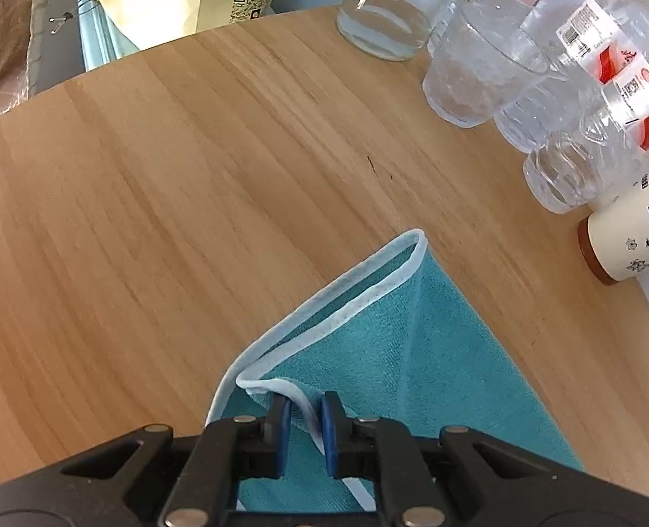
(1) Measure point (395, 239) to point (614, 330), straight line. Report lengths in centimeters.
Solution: 23.4 centimeters
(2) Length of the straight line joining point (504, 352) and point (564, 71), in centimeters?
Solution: 22.2 centimeters
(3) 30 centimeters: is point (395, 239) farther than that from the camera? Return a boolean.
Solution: false
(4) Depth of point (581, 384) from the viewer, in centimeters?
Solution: 24.8 centimeters
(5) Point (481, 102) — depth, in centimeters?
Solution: 27.4 centimeters
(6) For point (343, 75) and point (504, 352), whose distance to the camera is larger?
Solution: point (343, 75)
